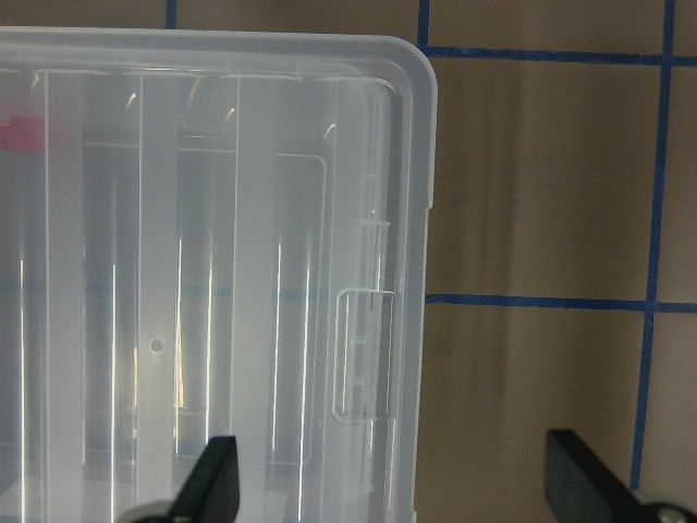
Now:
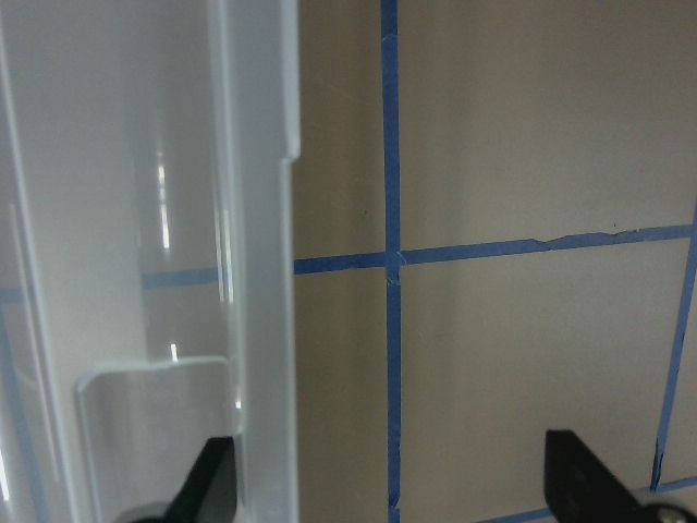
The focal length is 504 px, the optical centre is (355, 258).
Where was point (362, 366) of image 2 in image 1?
[621, 381]
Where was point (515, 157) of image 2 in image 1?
out of view
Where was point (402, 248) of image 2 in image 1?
[657, 300]
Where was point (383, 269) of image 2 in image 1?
[643, 313]
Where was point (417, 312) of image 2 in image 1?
[664, 347]
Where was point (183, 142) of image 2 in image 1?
[531, 219]
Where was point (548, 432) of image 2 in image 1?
on the gripper
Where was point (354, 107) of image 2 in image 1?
[634, 207]
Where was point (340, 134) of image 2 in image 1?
[624, 222]
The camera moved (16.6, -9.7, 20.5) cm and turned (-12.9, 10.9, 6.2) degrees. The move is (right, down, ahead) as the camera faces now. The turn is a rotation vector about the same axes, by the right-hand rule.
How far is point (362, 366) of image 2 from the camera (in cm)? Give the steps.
Match in image 1: (621, 381)
Lens distortion: small
With the camera's turn undone = (621, 381) rotated by (12.9, -10.9, -6.2) degrees = (509, 239)
Disparity in x = 509 - 362 = 147 px
Pixels from centre = 509 - 355 = 154 px
Depth = (focal length * move right - pixels from centre * move ahead) / disparity = (504 * 16.6 - 154 * 20.5) / 147 = (8366.4 - 3157) / 147 = 5209.4 / 147 = 35.4 cm
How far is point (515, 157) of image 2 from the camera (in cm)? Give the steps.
Match in image 1: out of view, so can't triangulate
Depth by eye ~ 33.5 cm
